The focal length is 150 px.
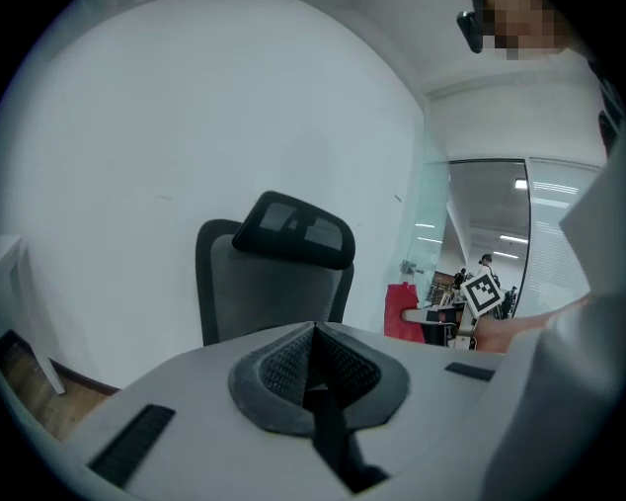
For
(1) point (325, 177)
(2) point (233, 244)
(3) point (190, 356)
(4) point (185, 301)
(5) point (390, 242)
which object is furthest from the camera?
(5) point (390, 242)

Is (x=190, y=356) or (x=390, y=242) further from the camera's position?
(x=390, y=242)

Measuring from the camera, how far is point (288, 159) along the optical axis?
483 mm

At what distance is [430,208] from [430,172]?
1.103 feet

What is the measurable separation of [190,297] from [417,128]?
1.848 metres

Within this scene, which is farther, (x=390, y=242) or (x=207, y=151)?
(x=390, y=242)

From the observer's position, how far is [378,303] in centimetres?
93.3

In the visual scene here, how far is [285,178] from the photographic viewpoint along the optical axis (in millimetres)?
492

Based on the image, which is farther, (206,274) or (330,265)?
(330,265)

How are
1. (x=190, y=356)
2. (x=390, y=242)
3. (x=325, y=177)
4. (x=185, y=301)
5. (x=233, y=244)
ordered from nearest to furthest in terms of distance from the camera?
(x=190, y=356) → (x=233, y=244) → (x=185, y=301) → (x=325, y=177) → (x=390, y=242)

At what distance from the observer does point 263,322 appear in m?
0.399

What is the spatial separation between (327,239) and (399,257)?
2.486 ft

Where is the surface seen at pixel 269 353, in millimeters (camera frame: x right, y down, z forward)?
(-22, 53, 66)

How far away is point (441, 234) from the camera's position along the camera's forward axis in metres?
1.256

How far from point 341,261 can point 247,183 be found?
39.5cm

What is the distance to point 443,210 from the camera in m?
1.224

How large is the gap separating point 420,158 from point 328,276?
1.236 meters

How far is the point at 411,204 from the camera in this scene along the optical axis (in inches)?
36.56

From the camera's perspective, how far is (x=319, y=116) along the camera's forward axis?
50.2cm

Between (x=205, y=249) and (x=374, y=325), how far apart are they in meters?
1.101

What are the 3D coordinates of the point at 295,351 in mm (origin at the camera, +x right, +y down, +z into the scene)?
(-11, 64, 84)

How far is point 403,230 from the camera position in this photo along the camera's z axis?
932 millimetres

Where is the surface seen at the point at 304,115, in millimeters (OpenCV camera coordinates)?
(-33, -541, 472)
